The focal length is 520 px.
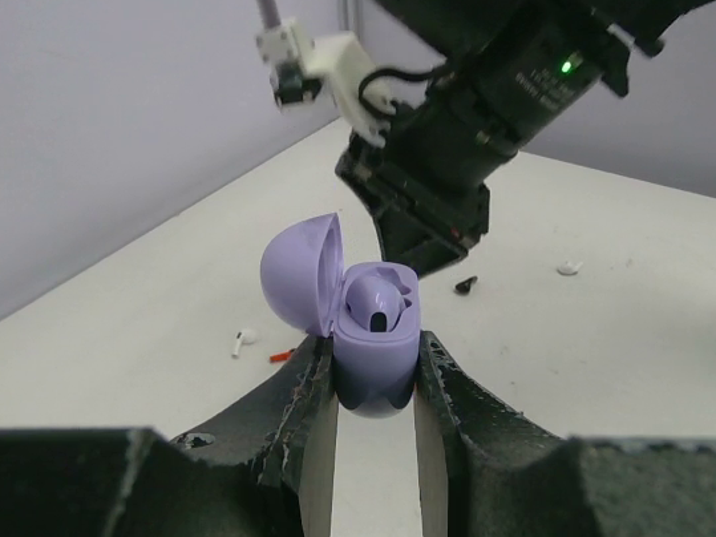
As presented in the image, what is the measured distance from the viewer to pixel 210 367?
492 millimetres

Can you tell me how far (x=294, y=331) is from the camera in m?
0.523

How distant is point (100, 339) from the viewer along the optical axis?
529mm

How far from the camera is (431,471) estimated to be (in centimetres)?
9.1

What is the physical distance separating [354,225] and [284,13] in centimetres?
35.9

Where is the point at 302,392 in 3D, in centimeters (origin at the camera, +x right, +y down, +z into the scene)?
(-1.0, 2.3, 9.7)

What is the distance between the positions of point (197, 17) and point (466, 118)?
521 millimetres

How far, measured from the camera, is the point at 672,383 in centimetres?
44.7

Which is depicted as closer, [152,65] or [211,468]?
[211,468]

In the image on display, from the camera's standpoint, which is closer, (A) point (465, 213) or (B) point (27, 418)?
(A) point (465, 213)

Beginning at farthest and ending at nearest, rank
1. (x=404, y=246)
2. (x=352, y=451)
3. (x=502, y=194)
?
(x=502, y=194) > (x=352, y=451) > (x=404, y=246)

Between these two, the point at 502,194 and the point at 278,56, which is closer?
the point at 278,56

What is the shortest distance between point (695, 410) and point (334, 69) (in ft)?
1.311

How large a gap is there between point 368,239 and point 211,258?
0.619 feet

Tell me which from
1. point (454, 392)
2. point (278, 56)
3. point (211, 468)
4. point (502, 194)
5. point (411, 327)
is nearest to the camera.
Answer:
point (211, 468)

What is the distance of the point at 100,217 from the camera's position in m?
0.641

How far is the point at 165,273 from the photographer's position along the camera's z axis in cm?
60.7

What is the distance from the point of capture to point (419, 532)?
0.360 m

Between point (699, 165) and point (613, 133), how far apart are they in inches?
4.87

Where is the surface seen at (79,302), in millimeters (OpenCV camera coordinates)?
(-304, 37, 575)

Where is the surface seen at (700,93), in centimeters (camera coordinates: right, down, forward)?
(44.8, -22.8, 66.3)

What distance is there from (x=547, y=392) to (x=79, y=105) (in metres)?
0.568

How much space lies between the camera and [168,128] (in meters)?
0.680
